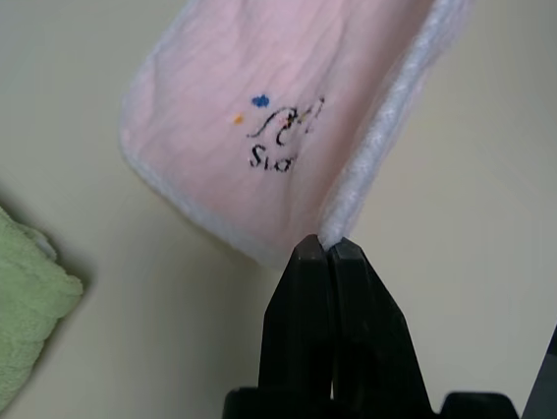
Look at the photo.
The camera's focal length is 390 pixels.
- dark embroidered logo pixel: <281, 137>
